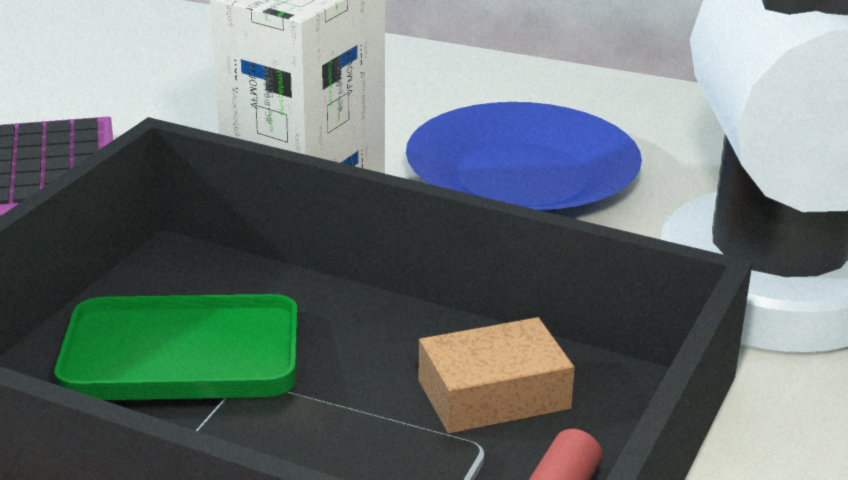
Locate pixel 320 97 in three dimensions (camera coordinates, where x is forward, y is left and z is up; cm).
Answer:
(84.9, 6.1, 8.4)

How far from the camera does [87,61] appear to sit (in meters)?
1.15

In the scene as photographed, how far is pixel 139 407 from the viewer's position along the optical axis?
756 millimetres

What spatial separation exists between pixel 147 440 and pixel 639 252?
0.29 meters

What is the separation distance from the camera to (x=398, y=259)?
842mm

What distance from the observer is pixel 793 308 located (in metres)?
0.80

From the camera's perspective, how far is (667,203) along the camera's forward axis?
965 mm

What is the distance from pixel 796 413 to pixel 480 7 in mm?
583

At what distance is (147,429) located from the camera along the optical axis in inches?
24.62

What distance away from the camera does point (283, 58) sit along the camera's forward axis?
82.9cm

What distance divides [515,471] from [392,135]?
38.8 cm

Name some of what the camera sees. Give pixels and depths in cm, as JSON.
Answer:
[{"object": "tray", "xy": [180, 347], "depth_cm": 78.8}, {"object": "phone", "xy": [342, 440], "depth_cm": 72.2}]

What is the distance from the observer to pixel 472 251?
0.82 metres

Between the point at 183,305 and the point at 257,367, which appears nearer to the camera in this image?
the point at 257,367

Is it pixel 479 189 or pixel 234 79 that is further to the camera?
pixel 479 189

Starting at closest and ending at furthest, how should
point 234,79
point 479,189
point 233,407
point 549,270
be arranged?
point 233,407 → point 549,270 → point 234,79 → point 479,189

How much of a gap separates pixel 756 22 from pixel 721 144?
278 millimetres

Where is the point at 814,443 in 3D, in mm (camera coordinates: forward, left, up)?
(747, -203, -106)
